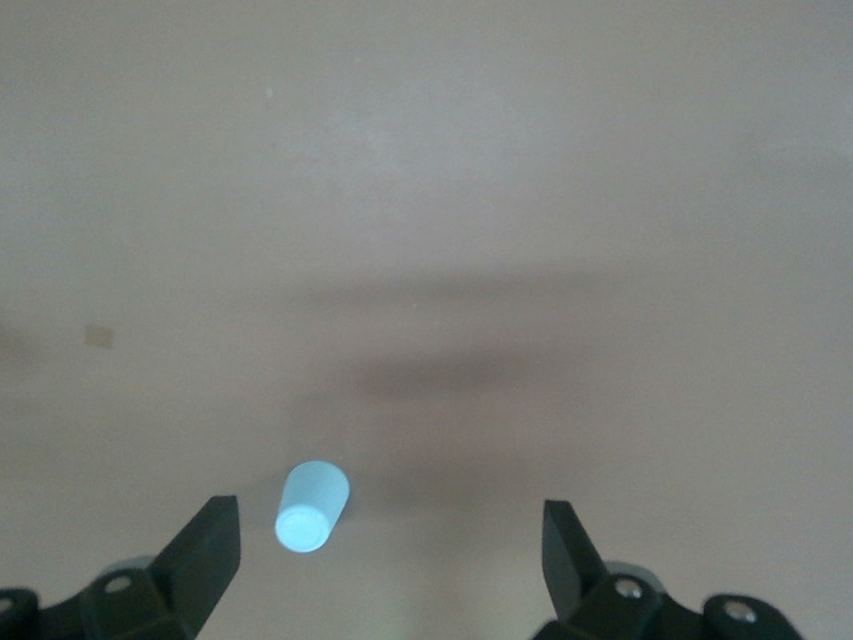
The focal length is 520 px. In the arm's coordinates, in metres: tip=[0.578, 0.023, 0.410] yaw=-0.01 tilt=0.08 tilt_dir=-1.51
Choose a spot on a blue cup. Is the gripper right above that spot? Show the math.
Blue cup: pixel (315, 494)
Going straight down, the gripper lands at: (414, 302)
Gap right in the image ≈ -0.109 m
Gap up in the image ≈ -0.197 m
Image right, in the arm's axes = (cos(yaw), sin(yaw)) = (cos(-0.01), sin(-0.01)) = (1.000, -0.010)
Image up, in the arm's axes = (-sin(yaw), cos(yaw)) = (0.010, 1.000)
Move = gap right * image right + gap up * image up = -0.109 * (1.000, -0.010) + (-0.197) * (0.010, 1.000) = (-0.111, -0.196) m
Target = tip + move = (0.578, 0.023) + (-0.111, -0.196) = (0.467, -0.173) m
Length of the move = sqrt((-0.111)^2 + (-0.196)^2) = 0.225 m
Lined up (within 0.02 m)? 0.225 >= 0.02, so no
